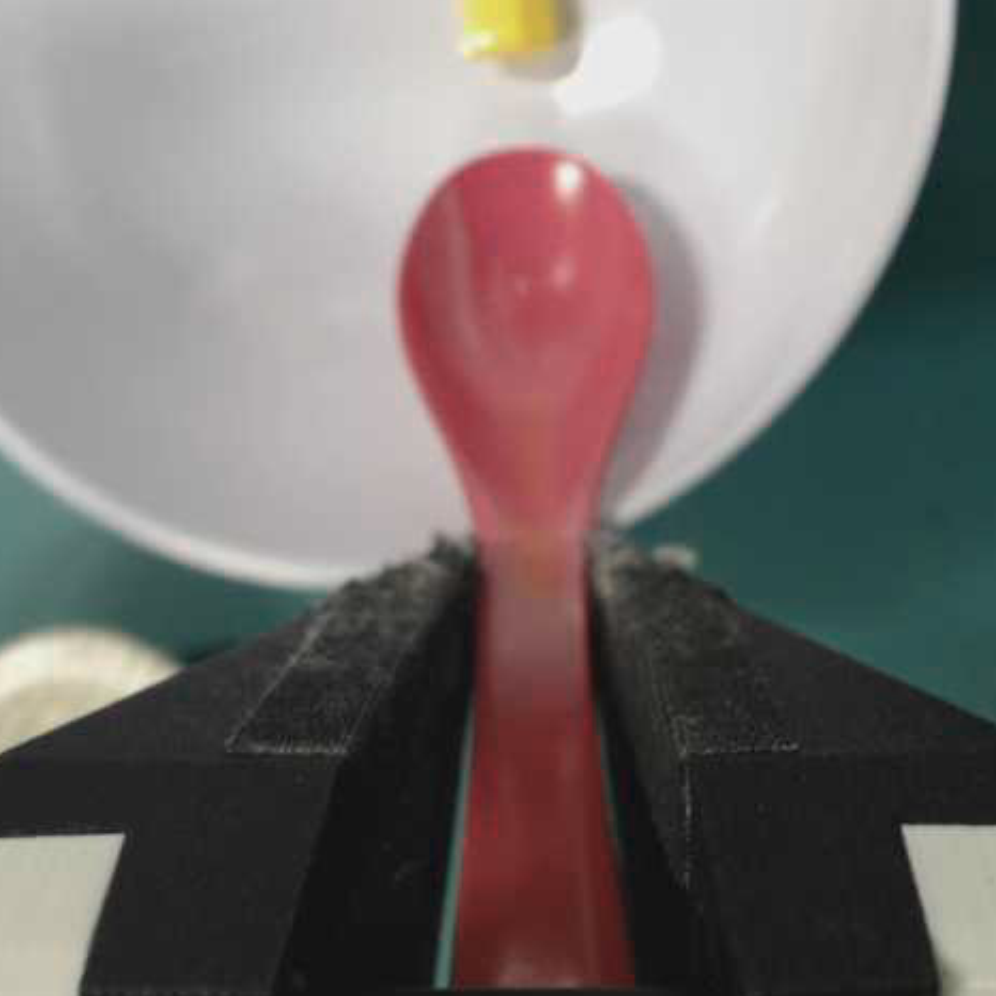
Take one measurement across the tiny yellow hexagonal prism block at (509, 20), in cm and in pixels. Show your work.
Physical span ≈ 1.7 cm
Edge pixels: (462, 20), (558, 20)
Span in the image = 558 - 462 = 96 px
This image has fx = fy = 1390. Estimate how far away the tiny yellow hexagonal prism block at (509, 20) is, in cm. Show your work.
Depth = focal length * physical span / span in the image = 1390 * 1.7 / 96 = 24.6 cm
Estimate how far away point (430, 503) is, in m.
0.219
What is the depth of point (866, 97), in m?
0.204
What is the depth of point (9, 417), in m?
0.206
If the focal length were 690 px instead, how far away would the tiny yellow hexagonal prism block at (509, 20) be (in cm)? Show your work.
Depth = focal length * physical span / span in the image = 690 * 1.7 / 96 = 12.2 cm
